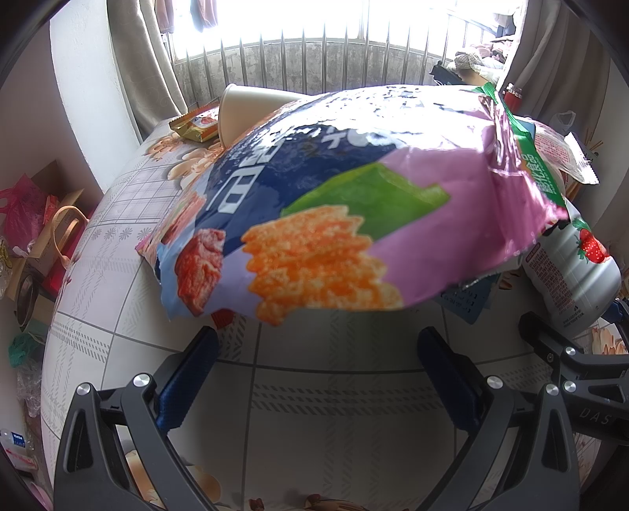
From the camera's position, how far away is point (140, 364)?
102 millimetres

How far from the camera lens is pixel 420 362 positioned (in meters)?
0.107

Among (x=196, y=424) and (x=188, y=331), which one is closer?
(x=196, y=424)

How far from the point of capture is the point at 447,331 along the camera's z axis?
0.120 meters

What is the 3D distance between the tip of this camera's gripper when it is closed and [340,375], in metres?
0.033

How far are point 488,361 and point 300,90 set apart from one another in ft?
6.598

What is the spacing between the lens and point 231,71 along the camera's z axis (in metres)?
1.343

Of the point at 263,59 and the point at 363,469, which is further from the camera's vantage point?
the point at 263,59

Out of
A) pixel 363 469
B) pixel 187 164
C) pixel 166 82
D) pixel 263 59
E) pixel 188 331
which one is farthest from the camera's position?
pixel 263 59

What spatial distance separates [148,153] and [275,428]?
35.4 centimetres

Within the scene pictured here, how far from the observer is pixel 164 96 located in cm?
67.5

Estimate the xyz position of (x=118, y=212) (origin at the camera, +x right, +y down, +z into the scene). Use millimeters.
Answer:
(-195, -51, 178)

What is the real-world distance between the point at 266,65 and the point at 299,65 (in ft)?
0.820

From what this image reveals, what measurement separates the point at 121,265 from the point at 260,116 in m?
0.177

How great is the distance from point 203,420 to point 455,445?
0.122m

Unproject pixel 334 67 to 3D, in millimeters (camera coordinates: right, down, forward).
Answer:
(139, -1456, 1350)

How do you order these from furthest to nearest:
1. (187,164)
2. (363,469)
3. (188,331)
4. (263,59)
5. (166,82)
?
(263,59) > (166,82) > (187,164) > (188,331) > (363,469)

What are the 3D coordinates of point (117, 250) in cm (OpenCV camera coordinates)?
(-16.2, -1.1, 15.0)

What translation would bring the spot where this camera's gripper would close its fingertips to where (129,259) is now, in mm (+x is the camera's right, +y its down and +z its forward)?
(-142, -38, 15)

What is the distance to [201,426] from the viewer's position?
0.283 ft

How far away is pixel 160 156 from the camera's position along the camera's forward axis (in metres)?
0.241

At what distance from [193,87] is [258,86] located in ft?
1.839

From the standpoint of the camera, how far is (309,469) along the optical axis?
0.076 meters

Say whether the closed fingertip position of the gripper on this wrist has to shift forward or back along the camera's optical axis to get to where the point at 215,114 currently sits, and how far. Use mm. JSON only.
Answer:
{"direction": "forward", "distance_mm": 132}

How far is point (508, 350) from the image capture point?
109 mm

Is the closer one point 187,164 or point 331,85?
point 187,164

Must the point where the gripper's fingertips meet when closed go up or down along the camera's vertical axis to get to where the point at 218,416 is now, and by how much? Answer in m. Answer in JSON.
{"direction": "down", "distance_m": 0.037}
